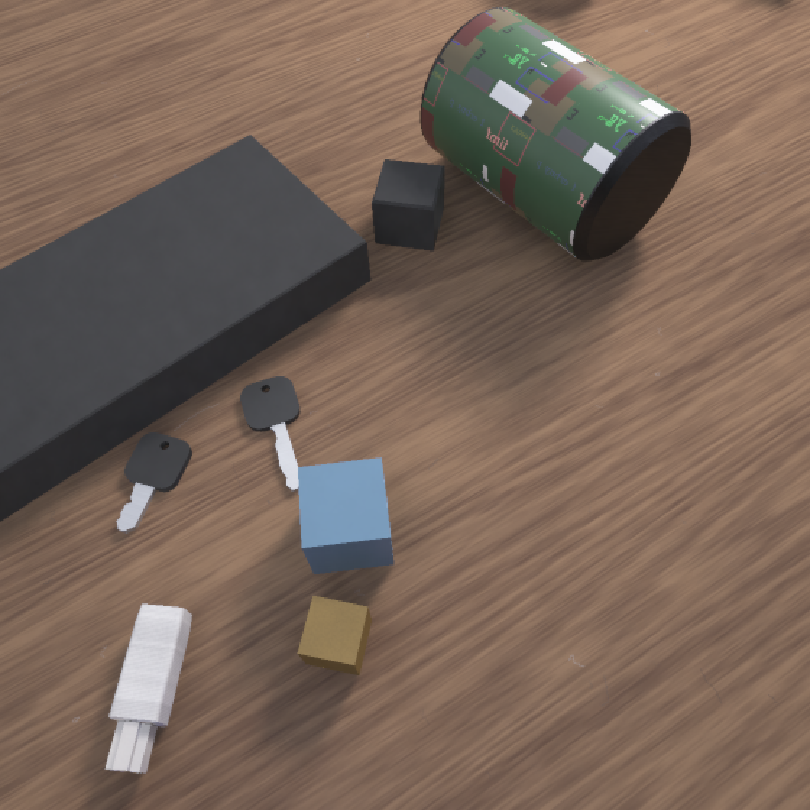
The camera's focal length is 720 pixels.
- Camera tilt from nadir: 30 degrees
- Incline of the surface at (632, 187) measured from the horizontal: 90 degrees
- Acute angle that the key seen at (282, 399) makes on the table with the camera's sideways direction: 71 degrees
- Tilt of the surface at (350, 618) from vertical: 90 degrees
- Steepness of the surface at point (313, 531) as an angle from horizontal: 0 degrees
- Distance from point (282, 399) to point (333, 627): 10.6 cm
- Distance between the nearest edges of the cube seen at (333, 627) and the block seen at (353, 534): 1.4 cm
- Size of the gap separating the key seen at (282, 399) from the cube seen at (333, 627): 5.0 cm
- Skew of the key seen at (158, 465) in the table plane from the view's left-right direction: 73 degrees
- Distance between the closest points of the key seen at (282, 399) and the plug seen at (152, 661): 6.0 cm
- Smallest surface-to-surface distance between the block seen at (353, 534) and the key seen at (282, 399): 0.6 cm
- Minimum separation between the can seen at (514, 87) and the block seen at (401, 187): 0.8 cm
